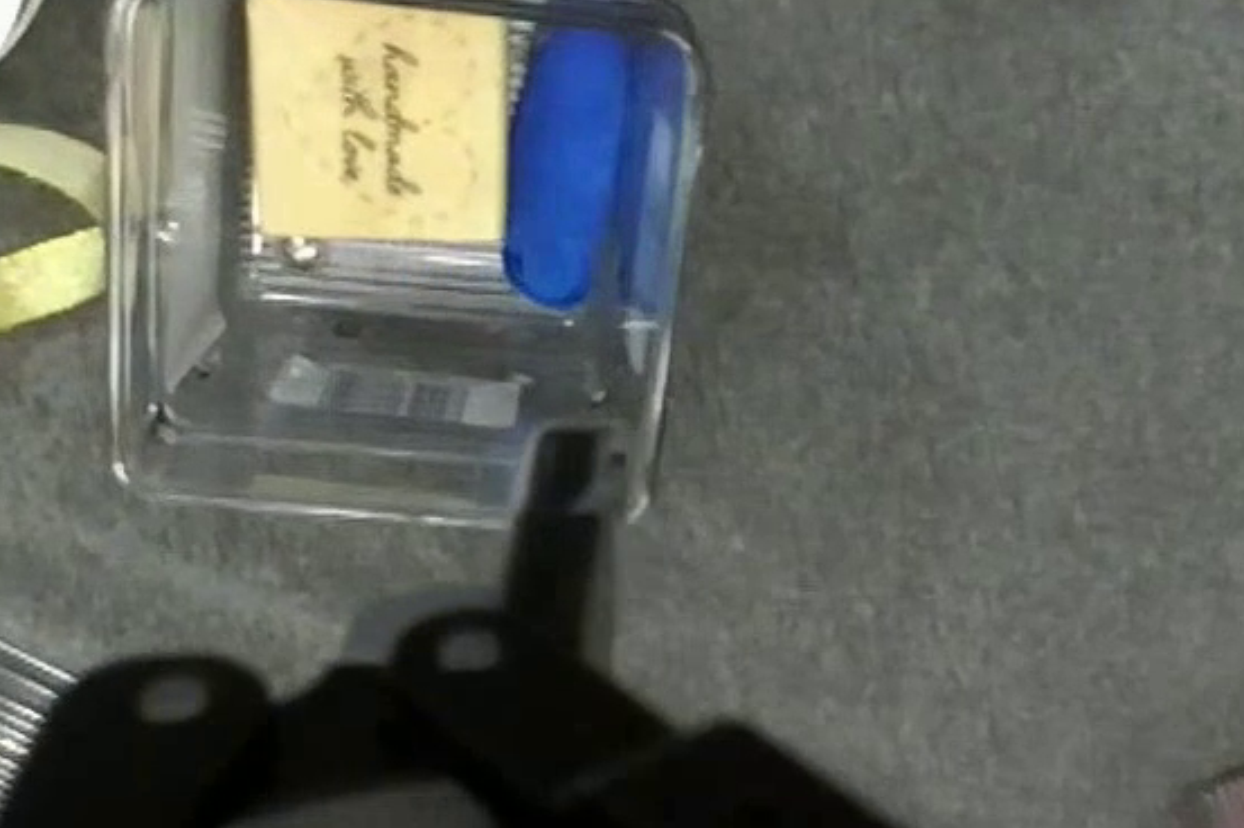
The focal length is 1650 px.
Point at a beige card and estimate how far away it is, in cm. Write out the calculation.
Location: (376, 77)
Endpoints: (251, 113), (507, 121)
Span in pixels = sqrt((507 - 251)^2 + (121 - 113)^2) = 256 px
Actual span: about 5.1 cm
Distance from the camera = focal length * actual span / span in pixels = 1650 * 5.1 / 256 = 32.9 cm
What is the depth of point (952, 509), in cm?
44.1
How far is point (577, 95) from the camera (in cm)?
33.8
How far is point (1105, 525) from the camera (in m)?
0.449
